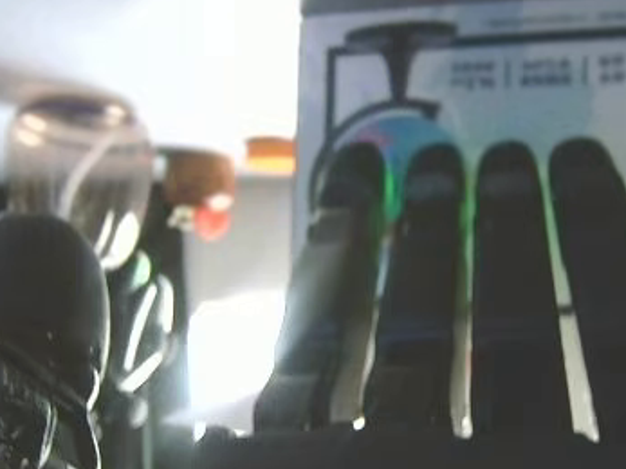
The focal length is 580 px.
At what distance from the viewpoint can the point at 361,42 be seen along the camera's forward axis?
0.778ft

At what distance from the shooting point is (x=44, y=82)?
0.34m

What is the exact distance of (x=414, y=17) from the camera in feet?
0.77

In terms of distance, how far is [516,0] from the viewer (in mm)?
226
